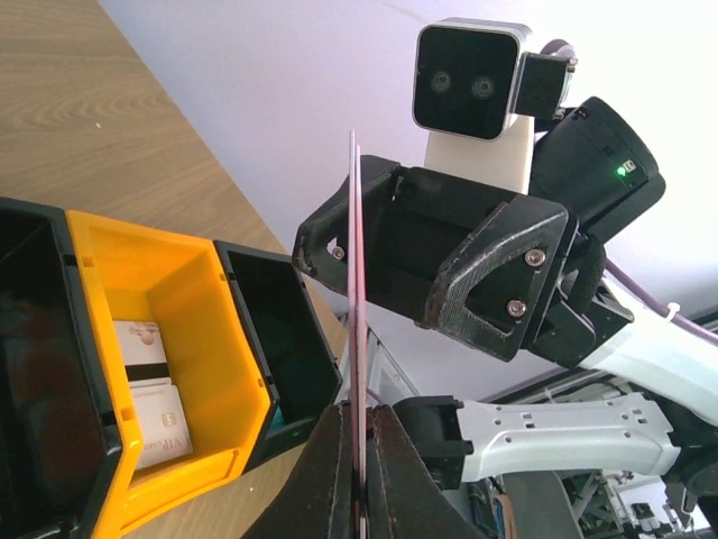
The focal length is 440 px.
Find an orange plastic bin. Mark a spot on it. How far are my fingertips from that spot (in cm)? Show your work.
Where the fingertips would meet: at (360, 432), depth ≈ 9.5 cm
Orange plastic bin: at (163, 277), depth ≈ 35.5 cm
Forward = object depth - fingertip depth = 35.5 - 9.5 = 26.0 cm
Right of the fingertips ≈ -15.8 cm
Down from the fingertips ≈ -3.1 cm
Total distance = √(forward² + right² + down²) = √(26.0² + (-15.8)² + (-3.1)²) = 30.6 cm
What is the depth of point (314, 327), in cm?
44.5
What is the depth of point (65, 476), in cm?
22.0
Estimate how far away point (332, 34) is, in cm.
54.5
